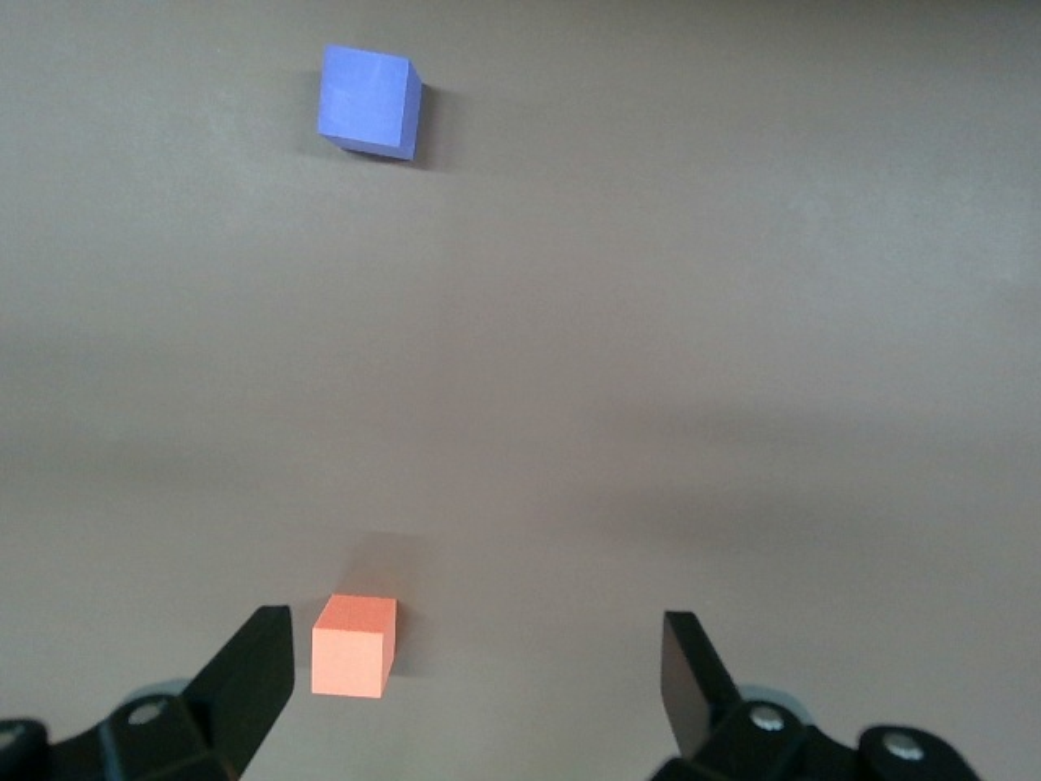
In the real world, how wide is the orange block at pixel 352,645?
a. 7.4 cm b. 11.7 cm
a
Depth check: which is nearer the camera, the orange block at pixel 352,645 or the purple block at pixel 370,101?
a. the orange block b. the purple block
b
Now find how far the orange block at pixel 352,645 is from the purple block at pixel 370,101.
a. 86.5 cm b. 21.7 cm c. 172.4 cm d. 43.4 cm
d
